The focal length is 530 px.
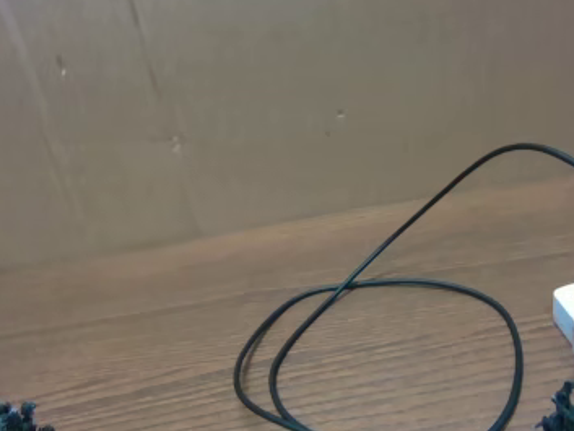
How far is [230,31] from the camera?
1.855 ft

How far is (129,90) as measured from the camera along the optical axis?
1.954 ft

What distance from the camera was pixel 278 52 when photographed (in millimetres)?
571

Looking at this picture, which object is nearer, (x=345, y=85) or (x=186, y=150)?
(x=345, y=85)

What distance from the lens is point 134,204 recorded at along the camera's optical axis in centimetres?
64.9

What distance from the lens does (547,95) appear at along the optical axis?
1.881 ft

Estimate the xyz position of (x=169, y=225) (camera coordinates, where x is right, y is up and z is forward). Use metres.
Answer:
(-0.145, -0.013, 0.658)

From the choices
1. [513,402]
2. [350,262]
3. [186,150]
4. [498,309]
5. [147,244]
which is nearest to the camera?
[513,402]

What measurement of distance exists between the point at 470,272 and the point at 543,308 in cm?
7.6

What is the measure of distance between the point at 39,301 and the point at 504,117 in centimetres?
55.7

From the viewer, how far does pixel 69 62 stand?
587mm

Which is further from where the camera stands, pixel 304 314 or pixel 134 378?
pixel 304 314

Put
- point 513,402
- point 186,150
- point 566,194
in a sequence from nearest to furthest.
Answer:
point 513,402 → point 566,194 → point 186,150

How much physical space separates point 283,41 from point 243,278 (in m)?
0.253

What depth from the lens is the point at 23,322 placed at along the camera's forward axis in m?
0.548

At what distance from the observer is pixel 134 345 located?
0.467 metres

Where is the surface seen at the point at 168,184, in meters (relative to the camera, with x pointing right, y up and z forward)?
(-0.142, 0.037, 0.637)

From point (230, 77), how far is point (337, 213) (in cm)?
19.8

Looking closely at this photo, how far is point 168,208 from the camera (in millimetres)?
649

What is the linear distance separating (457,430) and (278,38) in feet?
1.382

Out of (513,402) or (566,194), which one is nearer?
(513,402)

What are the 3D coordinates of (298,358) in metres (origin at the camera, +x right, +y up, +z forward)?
(0.009, -0.110, 0.401)

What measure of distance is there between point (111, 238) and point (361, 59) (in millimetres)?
374
